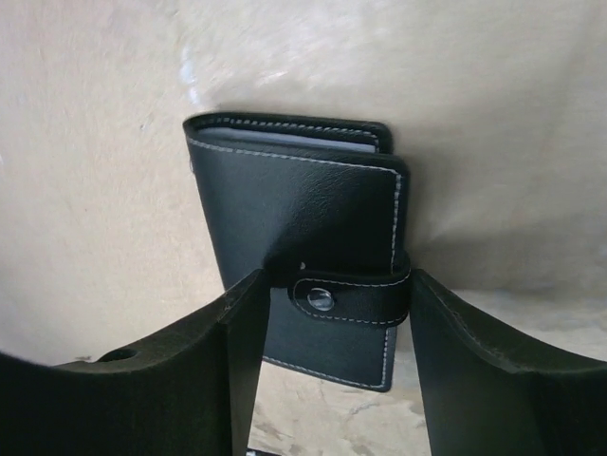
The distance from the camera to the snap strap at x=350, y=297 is 14 centimetres.
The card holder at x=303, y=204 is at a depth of 13 centimetres.
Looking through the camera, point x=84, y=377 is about 5 centimetres away.
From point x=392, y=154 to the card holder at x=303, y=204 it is 3 centimetres.
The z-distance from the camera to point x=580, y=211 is 11 centimetres.
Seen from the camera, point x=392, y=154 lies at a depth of 13 centimetres.
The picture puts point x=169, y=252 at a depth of 21 centimetres.
